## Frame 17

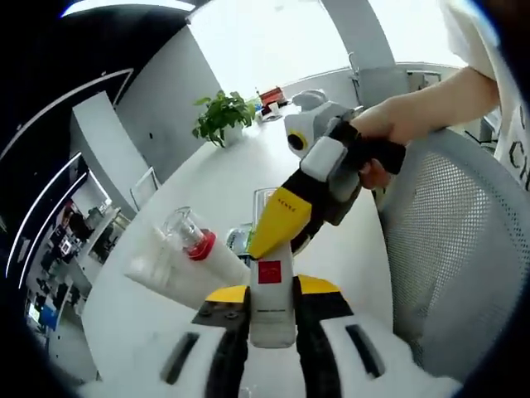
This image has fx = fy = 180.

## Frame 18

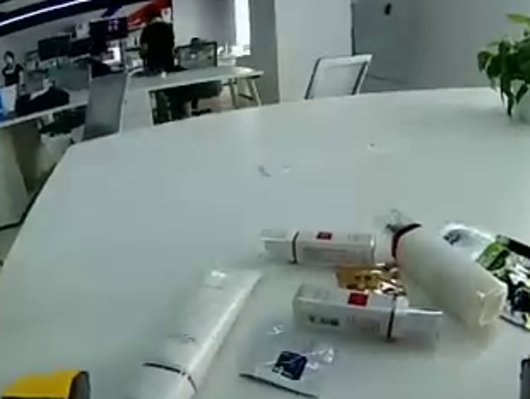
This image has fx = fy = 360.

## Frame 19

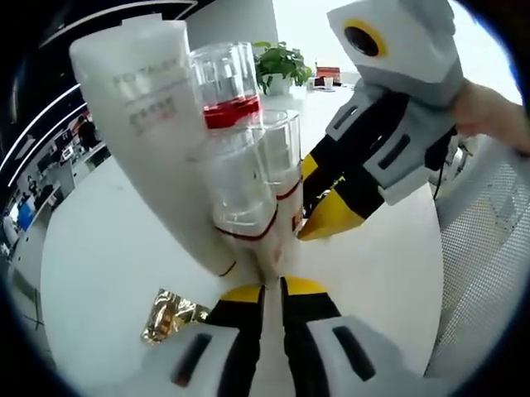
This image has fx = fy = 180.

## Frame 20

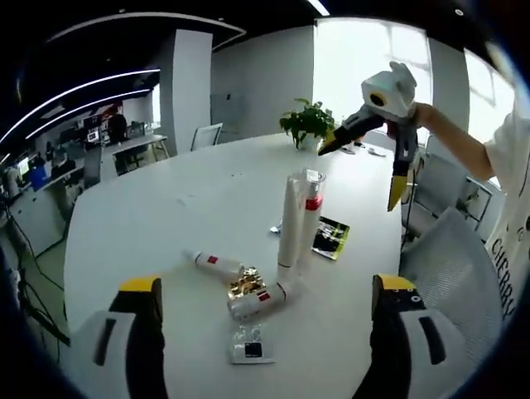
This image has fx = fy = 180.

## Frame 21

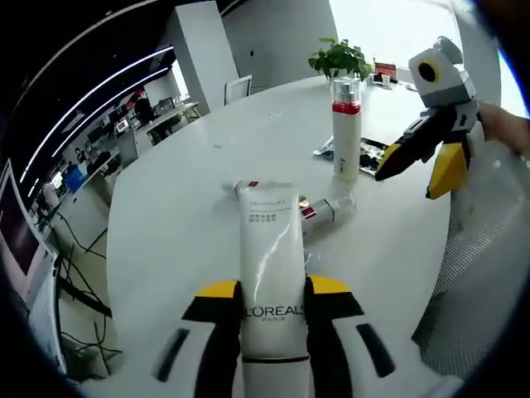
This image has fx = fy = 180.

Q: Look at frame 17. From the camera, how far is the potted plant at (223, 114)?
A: 84.1 cm.
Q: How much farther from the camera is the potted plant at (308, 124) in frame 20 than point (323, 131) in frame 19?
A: 60.2 cm.
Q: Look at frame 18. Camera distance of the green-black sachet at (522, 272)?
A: 29.7 cm.
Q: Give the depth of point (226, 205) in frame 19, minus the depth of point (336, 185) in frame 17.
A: -6.0 cm.
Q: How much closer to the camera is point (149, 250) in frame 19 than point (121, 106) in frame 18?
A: 167.2 cm.
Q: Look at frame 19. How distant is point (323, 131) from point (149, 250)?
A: 39.2 cm.
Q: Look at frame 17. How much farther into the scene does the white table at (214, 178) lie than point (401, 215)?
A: 47.9 cm.
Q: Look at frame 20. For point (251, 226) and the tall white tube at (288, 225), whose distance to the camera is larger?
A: Point (251, 226).
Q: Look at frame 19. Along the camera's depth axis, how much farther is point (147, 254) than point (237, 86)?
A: 8.4 cm.
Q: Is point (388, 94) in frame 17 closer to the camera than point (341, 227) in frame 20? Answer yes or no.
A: No.
